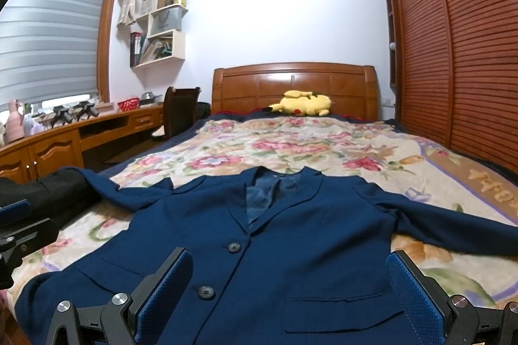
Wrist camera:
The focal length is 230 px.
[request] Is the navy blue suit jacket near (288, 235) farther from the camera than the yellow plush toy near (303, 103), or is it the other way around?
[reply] the yellow plush toy
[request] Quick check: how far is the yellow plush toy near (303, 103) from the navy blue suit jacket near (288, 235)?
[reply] 150.0cm
